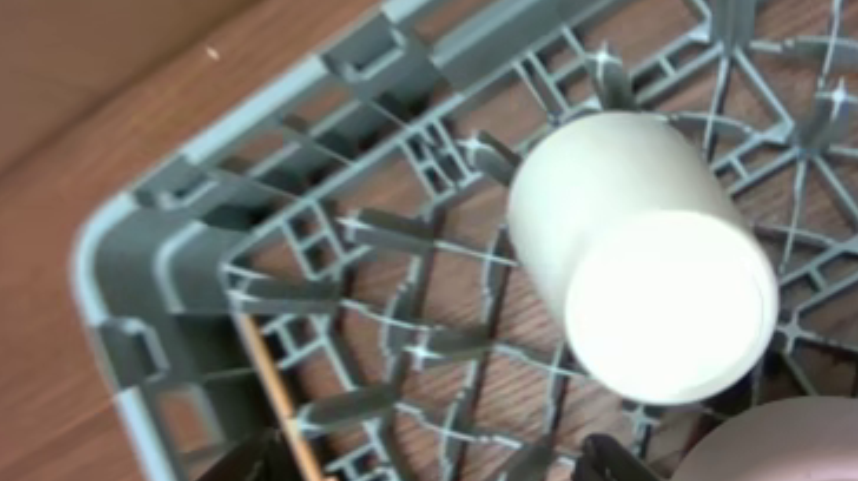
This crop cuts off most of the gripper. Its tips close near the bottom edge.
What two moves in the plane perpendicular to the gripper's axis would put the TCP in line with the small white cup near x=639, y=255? Move 2.1in to the right and 1.0in down.
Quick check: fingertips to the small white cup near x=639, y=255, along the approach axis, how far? Approximately 3.9in.
